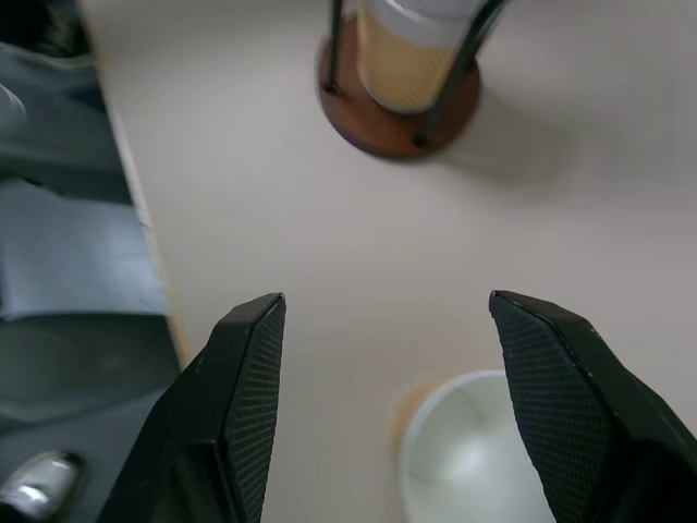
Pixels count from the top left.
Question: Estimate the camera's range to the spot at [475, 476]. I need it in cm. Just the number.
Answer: 23.3

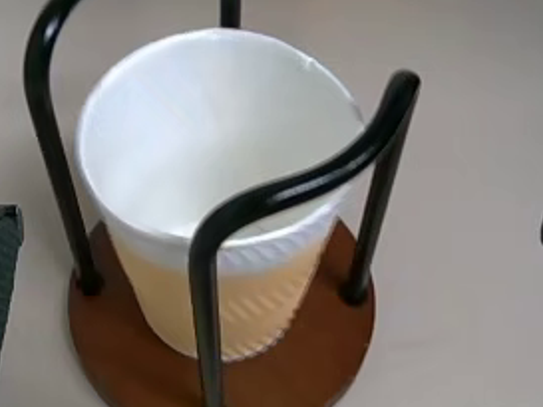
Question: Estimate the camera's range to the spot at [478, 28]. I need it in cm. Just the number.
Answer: 36.1

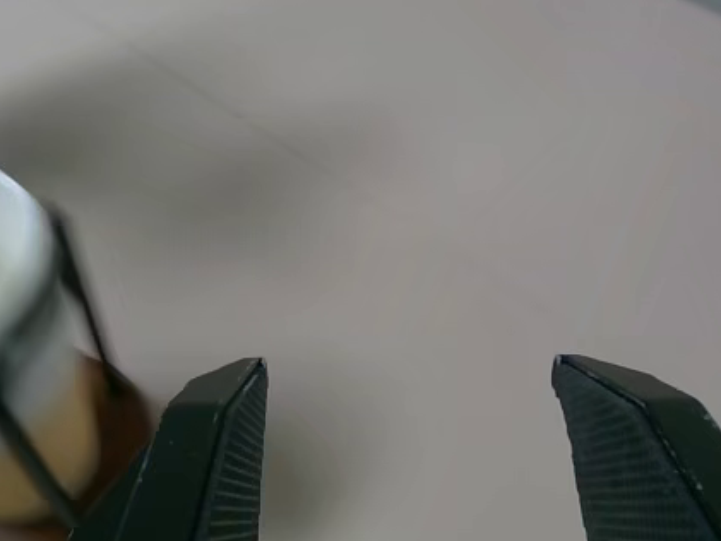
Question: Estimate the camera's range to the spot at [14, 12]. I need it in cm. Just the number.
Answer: 46.8

